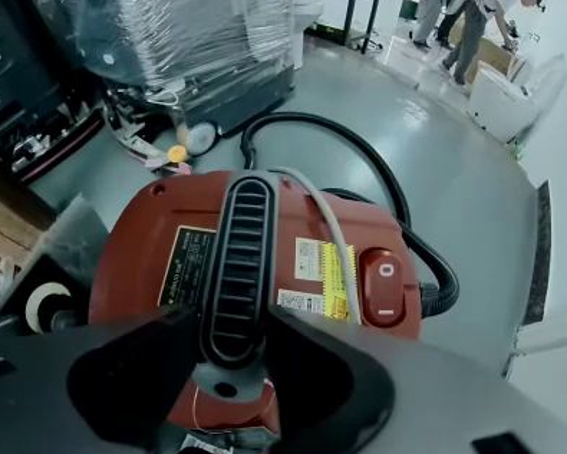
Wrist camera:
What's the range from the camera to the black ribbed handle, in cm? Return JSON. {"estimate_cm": 11.0}
